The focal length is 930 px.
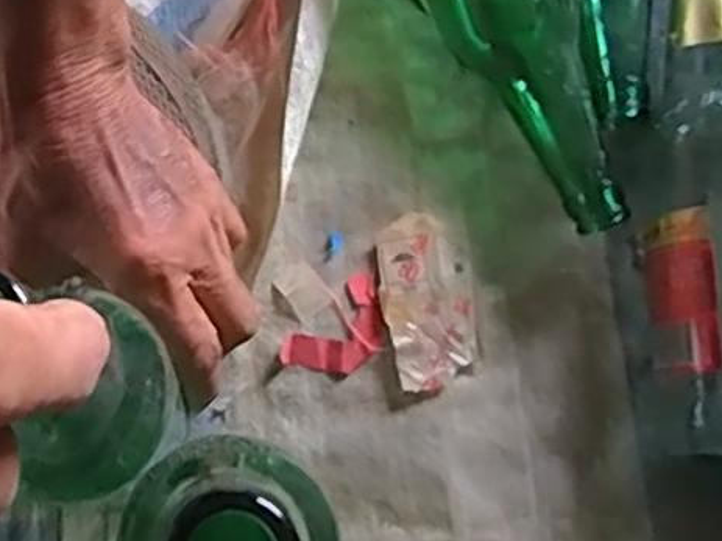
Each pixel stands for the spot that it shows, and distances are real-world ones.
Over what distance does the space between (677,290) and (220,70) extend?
0.790 ft

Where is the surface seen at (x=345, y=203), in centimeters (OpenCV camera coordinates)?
(-0.9, -3.4, 47.2)

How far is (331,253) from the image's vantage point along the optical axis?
46.4cm

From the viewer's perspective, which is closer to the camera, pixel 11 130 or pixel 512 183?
pixel 11 130

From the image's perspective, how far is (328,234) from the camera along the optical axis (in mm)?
465

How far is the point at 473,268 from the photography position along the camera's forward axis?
0.476 meters

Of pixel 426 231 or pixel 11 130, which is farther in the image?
pixel 426 231

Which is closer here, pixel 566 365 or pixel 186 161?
pixel 186 161

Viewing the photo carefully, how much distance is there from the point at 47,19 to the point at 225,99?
160 millimetres

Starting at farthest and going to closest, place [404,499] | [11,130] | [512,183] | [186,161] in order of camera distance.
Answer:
1. [512,183]
2. [404,499]
3. [186,161]
4. [11,130]

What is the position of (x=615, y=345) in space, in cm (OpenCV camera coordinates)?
(12.2, 3.5, 48.6)

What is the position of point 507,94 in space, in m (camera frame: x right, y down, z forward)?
(0.074, -0.091, 0.487)

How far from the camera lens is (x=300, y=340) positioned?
45.1 cm

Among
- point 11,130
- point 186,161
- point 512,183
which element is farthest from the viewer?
point 512,183

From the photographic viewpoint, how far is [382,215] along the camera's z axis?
1.548 ft

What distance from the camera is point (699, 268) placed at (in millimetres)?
434

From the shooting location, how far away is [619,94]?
0.478 m

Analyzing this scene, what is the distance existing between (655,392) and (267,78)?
0.245 metres

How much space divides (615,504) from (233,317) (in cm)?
20.6

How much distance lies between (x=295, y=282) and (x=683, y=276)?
174mm

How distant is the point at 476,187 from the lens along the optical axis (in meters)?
0.488

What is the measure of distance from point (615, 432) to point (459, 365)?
3.29 inches

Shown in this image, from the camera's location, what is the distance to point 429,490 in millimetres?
442
